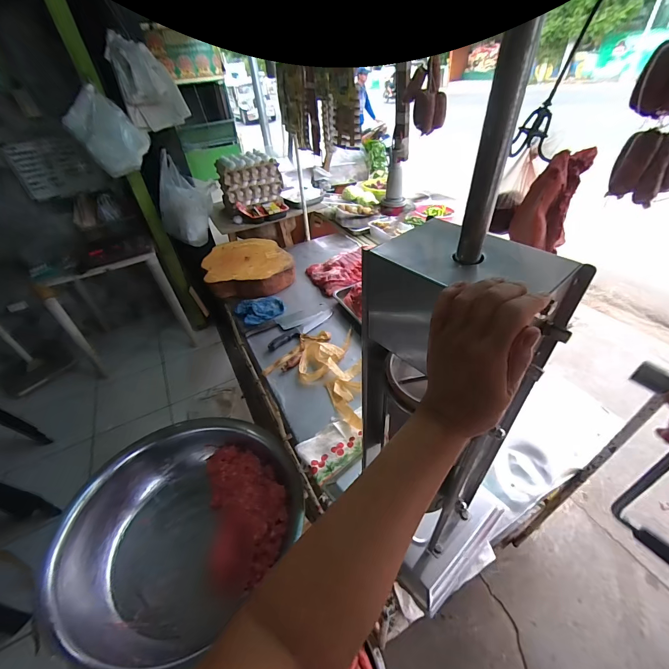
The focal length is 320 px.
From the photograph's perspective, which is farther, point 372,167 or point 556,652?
point 372,167

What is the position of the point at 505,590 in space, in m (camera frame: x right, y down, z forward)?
(0.609, 0.911, 1.144)

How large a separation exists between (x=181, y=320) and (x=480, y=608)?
2014 millimetres

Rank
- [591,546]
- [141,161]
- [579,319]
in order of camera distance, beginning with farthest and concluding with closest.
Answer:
[579,319]
[141,161]
[591,546]

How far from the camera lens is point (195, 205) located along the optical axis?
5.313ft

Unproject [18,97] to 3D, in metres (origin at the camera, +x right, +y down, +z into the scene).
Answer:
(-1.493, -1.121, 1.518)

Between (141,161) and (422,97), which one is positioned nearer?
(422,97)

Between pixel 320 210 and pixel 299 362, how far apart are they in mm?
1152

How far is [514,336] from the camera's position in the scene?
0.247 meters

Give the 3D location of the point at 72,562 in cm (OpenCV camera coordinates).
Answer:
(-63.5, 55.2, 78.0)

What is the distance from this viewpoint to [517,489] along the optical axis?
0.733m

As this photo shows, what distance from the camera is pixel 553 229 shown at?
0.570 metres

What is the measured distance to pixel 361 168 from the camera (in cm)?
215.8

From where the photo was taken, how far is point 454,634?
106.9 cm

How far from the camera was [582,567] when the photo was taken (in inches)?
46.62

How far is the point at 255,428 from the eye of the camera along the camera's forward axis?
101.6 cm

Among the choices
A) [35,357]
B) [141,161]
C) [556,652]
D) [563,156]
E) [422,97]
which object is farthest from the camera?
[35,357]

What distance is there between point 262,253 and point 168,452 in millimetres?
901

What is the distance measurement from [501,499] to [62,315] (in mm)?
2071

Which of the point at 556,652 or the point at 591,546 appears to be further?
the point at 591,546

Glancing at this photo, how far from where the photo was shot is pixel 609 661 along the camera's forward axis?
100.7 centimetres

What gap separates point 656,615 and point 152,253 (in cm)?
253.1

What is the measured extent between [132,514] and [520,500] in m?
1.028
